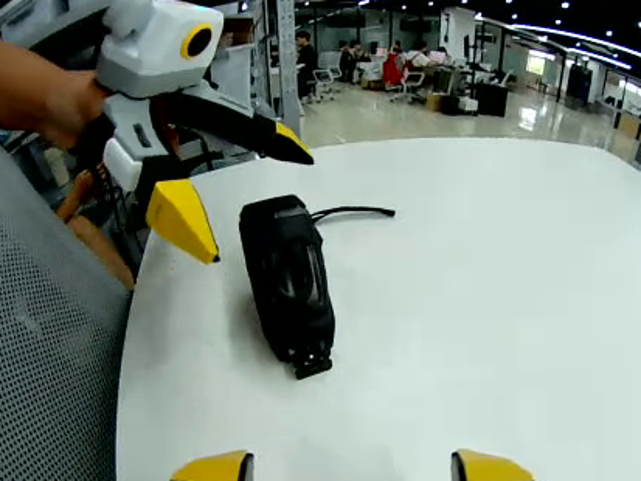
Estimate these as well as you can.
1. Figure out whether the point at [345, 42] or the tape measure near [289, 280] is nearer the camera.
tape measure near [289, 280]
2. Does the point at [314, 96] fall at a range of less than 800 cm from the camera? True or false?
true
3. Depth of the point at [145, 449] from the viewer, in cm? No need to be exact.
15
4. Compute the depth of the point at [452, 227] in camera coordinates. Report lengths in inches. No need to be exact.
13
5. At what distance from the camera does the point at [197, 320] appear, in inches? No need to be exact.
10
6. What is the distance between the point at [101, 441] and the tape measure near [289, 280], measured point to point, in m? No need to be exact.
0.18
